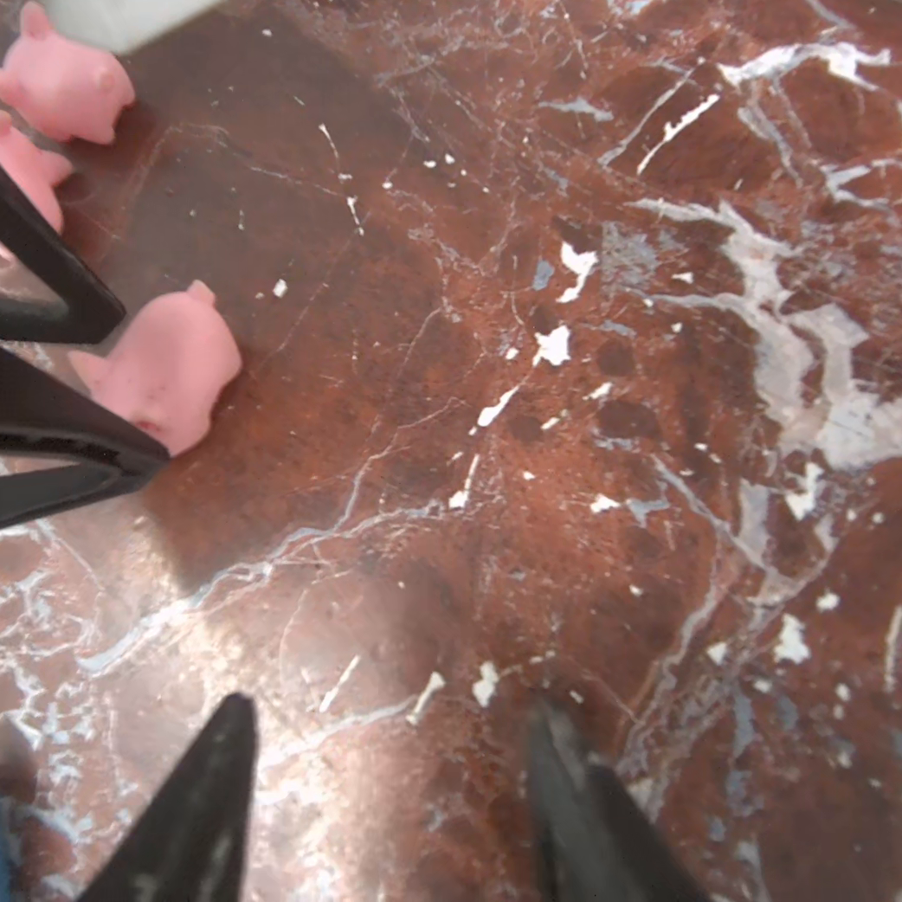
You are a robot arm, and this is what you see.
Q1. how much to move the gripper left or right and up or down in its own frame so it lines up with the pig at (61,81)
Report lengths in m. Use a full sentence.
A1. Aligning the claw with the pig at (61,81) in the end effector's frame takes 0.105 m left and 0.085 m up.

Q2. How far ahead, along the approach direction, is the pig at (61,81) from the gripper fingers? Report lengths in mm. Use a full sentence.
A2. In the pointing direction, the distance still to close between the jaws and the pig at (61,81) is 158 mm.

